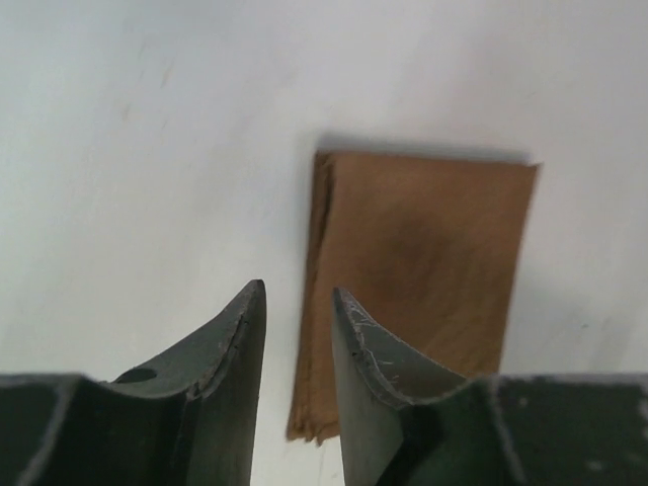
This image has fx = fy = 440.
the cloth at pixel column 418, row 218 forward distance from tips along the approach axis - 16.4 cm
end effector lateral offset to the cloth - 10.0 cm to the right
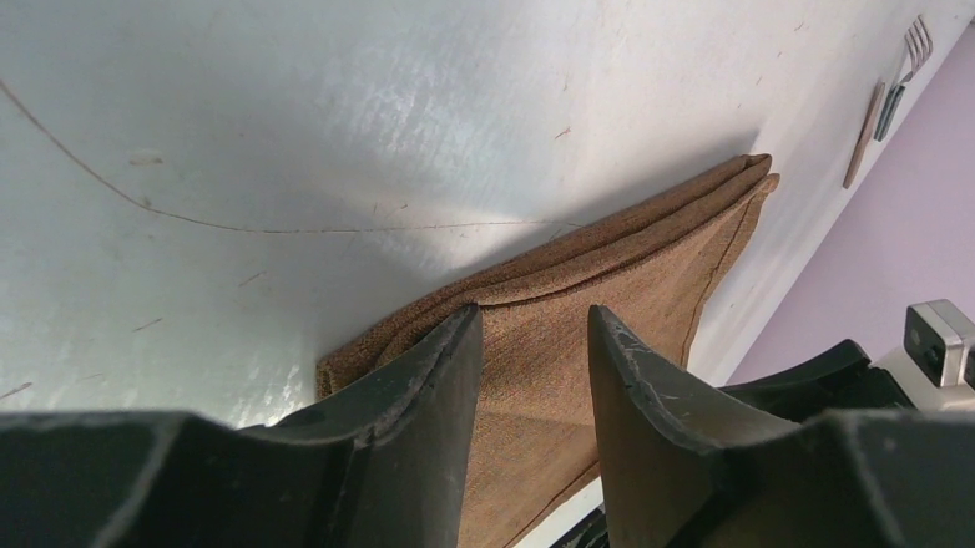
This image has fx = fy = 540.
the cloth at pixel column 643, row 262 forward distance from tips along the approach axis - 4.3 cm
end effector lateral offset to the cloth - 4.4 cm to the right
